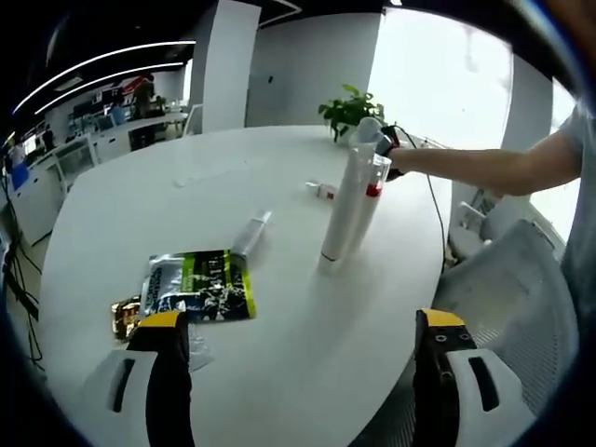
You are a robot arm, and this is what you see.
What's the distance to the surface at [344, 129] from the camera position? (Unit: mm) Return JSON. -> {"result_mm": 925}
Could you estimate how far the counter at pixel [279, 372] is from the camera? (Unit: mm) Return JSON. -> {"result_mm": 162}
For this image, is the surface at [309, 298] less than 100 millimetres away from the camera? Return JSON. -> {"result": false}
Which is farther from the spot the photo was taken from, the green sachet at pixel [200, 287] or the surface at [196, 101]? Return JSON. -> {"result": "surface at [196, 101]"}
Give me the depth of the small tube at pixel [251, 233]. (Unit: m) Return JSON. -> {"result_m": 0.292}
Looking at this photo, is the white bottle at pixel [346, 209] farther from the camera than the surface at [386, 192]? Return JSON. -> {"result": false}
